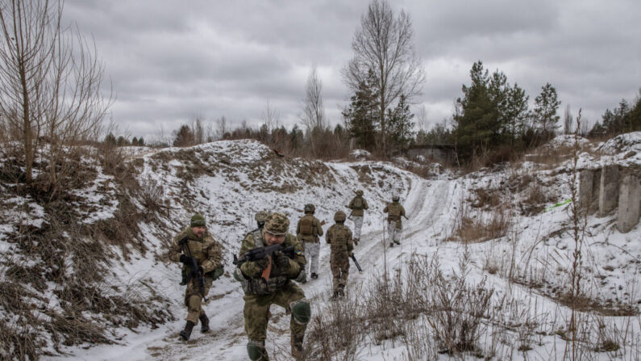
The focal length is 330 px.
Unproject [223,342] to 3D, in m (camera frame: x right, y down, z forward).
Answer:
(-1.33, 2.23, 4.51)

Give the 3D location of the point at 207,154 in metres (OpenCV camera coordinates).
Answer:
(-5.01, -1.14, 14.52)

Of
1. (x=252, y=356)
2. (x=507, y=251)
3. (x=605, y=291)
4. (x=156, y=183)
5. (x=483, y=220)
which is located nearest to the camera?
(x=252, y=356)

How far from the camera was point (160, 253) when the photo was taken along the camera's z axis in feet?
22.8

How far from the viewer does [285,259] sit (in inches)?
138

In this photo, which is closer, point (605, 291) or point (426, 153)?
point (605, 291)

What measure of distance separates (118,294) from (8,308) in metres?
1.45

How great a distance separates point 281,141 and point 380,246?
13.1 metres

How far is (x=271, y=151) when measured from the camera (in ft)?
56.4

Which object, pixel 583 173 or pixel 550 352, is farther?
pixel 583 173

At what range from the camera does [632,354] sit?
2754mm

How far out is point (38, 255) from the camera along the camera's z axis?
15.1 ft

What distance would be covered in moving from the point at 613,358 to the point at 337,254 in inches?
184

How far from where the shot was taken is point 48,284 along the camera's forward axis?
4.32 meters

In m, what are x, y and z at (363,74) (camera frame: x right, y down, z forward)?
(3.80, -9.39, 29.09)

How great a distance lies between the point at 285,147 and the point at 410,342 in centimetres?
1809

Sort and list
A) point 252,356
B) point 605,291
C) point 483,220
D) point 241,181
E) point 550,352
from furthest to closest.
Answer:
1. point 241,181
2. point 483,220
3. point 605,291
4. point 252,356
5. point 550,352

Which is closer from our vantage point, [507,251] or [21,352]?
[21,352]

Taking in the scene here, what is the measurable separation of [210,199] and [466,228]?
330 inches

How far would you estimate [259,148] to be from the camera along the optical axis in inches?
670

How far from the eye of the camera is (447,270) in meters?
6.57

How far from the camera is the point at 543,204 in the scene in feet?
38.6

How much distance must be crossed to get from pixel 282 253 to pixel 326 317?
129 cm
